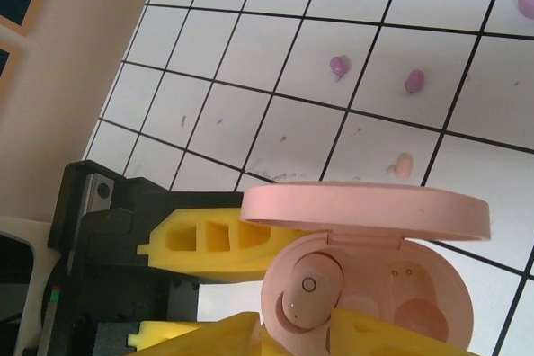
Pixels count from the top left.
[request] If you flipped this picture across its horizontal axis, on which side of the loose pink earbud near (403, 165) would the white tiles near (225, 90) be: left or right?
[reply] Left
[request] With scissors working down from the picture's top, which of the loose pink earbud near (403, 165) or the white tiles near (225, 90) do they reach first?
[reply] The white tiles
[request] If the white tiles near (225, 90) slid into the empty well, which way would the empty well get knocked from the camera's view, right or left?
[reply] Right
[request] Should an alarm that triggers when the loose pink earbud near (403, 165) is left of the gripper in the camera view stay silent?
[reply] Yes
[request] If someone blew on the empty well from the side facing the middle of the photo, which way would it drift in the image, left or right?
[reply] Right
